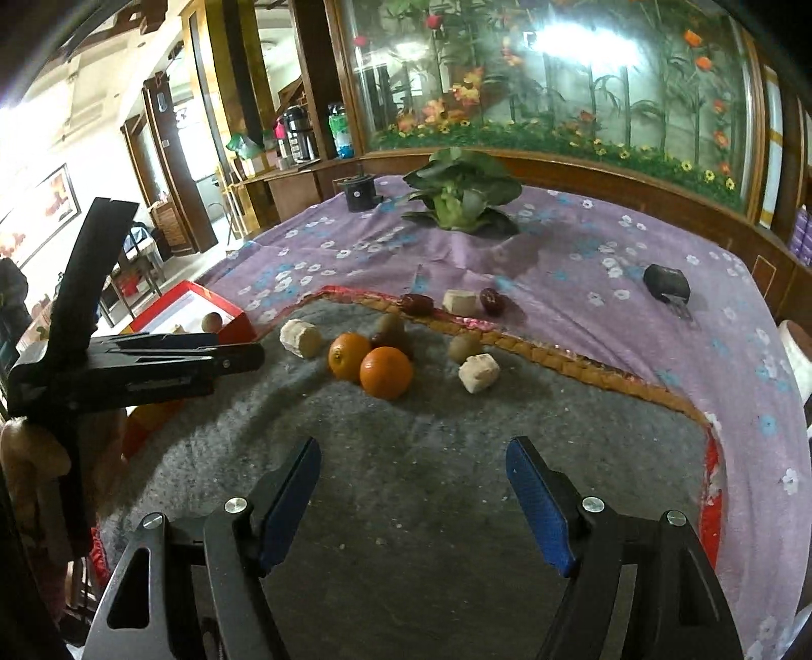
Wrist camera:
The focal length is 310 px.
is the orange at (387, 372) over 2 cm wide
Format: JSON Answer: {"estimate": true}
